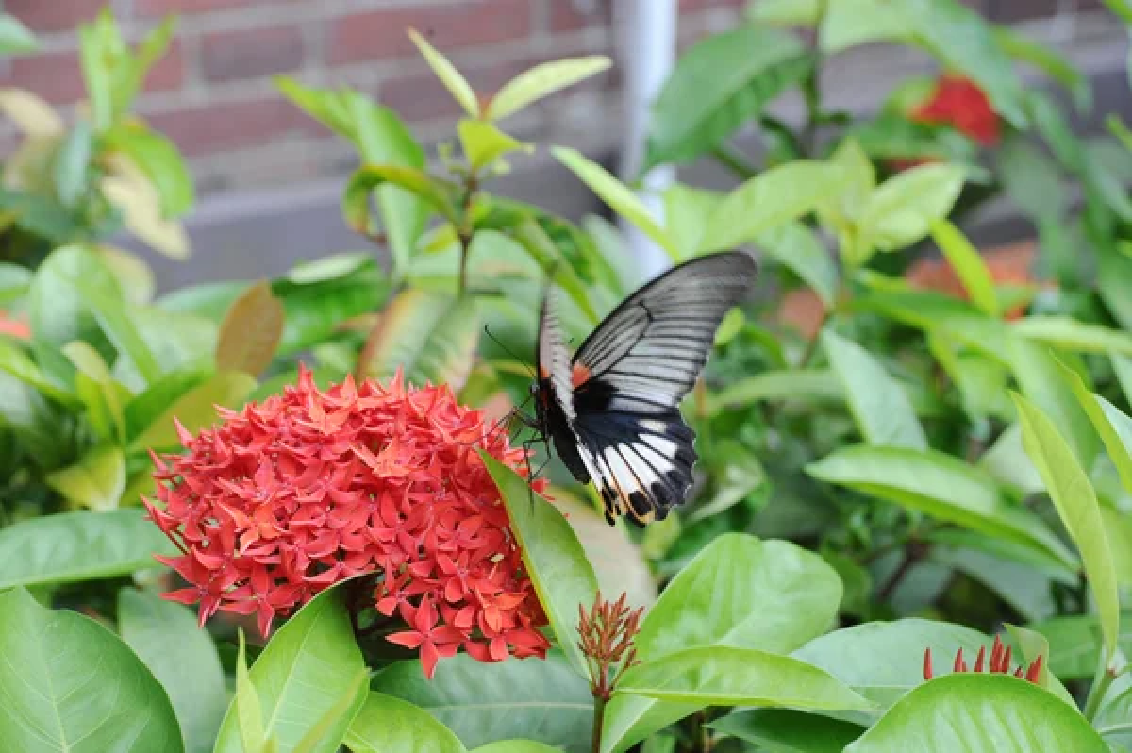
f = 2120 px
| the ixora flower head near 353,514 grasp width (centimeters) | 10.1 |
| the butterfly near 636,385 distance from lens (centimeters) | 64.9 |
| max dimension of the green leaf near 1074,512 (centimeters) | 7.8 |
